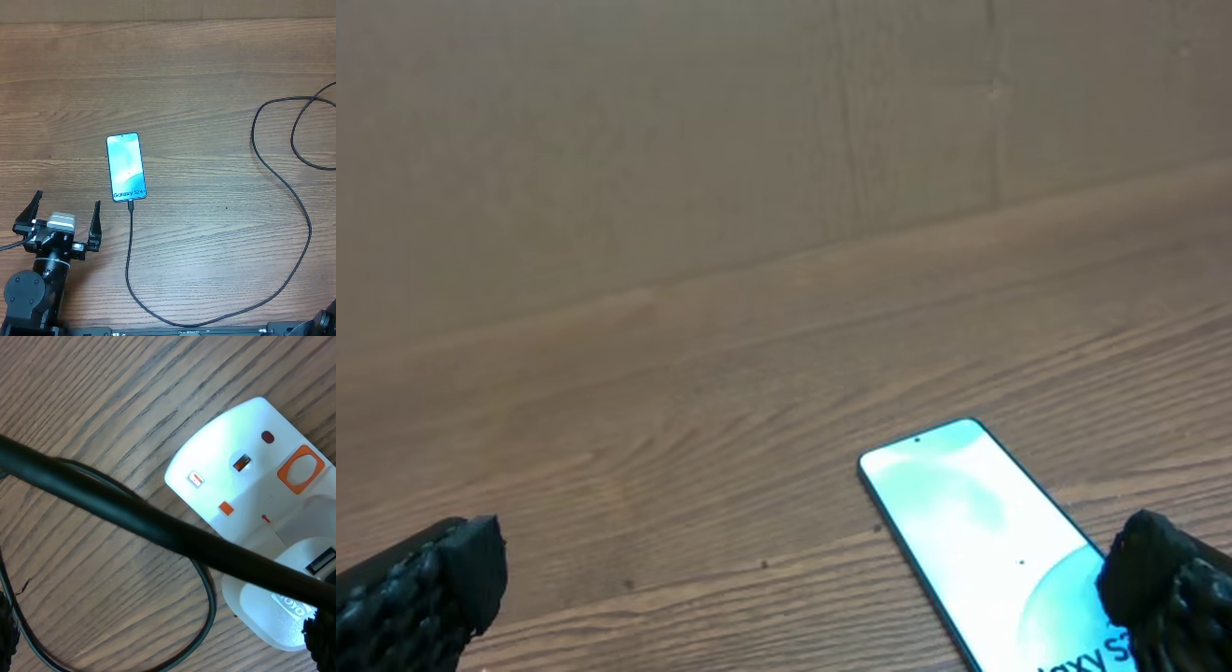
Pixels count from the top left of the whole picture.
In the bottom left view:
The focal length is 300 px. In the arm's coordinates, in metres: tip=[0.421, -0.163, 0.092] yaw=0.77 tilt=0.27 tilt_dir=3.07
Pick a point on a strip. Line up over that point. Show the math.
Strip: pixel (246, 448)
Spot straight below the gripper: (198, 524)
Error right in the image ≈ 0.025 m
Error up in the image ≈ 0.048 m
Image right, in the arm's axes = (cos(yaw), sin(yaw)) = (cos(0.77), sin(0.77)) = (0.718, 0.696)
Image up, in the arm's axes = (-sin(yaw), cos(yaw)) = (-0.696, 0.718)
Move = error right × image right + error up × image up = 0.025 × (0.718, 0.696) + 0.048 × (-0.696, 0.718) = (-0.015, 0.052) m
Target = tip + move = (0.421, -0.163) + (-0.015, 0.052) = (0.406, -0.111) m
Distance to move = √((-0.015)² + 0.052²) = 0.054 m
Lined up before the move (within 0.02 m)? 0.054 ≥ 0.02, so no
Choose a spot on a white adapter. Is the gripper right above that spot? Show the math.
White adapter: pixel (301, 556)
Spot straight below the gripper: (198, 524)
Error right in the image ≈ 0.047 m
Error up in the image ≈ 0.007 m, ignoring height (the point only appears below the landing spot because of the viewpoint)
Image right, in the arm's axes = (cos(yaw), sin(yaw)) = (cos(0.77), sin(0.77)) = (0.718, 0.696)
Image up, in the arm's axes = (-sin(yaw), cos(yaw)) = (-0.696, 0.718)
Move = error right × image right + error up × image up = 0.047 × (0.718, 0.696) + 0.007 × (-0.696, 0.718) = (0.029, 0.038) m
Target = tip + move = (0.421, -0.163) + (0.029, 0.038) = (0.450, -0.125) m
Distance to move = √(0.029² + 0.038²) = 0.048 m
Lined up (within 0.02 m)? 0.048 ≥ 0.02, so no
